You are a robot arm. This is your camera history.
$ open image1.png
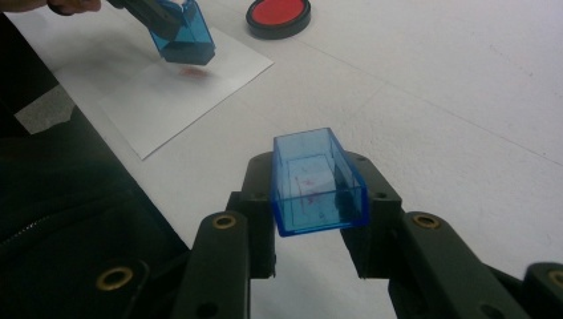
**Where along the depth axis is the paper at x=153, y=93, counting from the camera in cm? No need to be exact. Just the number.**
28

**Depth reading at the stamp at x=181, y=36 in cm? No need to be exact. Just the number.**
24

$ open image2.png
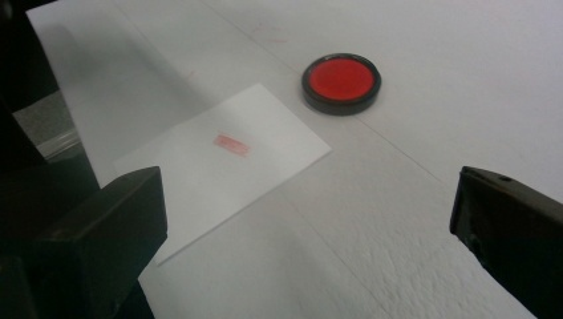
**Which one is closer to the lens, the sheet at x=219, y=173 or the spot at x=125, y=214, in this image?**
spot at x=125, y=214

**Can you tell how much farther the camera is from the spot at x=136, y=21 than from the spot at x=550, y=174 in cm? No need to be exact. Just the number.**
17

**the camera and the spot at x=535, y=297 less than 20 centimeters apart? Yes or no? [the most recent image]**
yes

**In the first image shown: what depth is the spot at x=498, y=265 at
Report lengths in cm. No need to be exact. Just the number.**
16

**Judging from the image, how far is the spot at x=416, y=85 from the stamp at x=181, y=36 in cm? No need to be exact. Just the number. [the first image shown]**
20

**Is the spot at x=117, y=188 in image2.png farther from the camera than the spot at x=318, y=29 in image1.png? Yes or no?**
no

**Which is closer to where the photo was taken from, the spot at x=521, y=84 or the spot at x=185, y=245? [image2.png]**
spot at x=185, y=245

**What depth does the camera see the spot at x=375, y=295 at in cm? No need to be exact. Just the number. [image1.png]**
16

